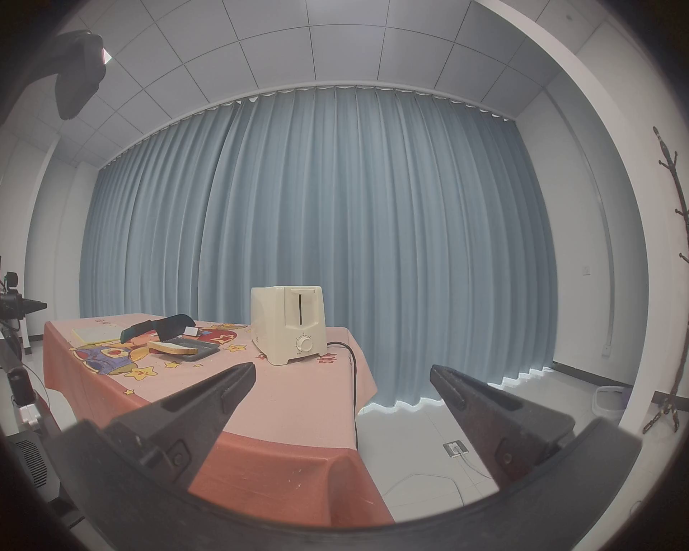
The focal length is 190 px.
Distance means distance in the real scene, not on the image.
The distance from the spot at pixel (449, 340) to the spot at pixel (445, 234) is 0.7 metres.
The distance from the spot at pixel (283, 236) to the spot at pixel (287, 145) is 0.8 metres.
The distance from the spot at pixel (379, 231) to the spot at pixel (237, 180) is 1.2 metres.
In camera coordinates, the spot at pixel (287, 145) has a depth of 1.3 metres.
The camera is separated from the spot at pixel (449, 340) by 1.1 metres.
